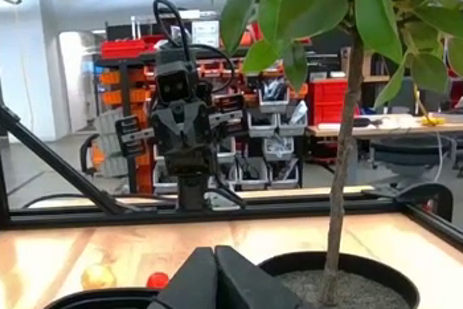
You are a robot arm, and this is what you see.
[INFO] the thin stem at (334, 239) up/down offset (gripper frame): 8.8 cm down
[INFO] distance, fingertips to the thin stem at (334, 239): 23.0 cm
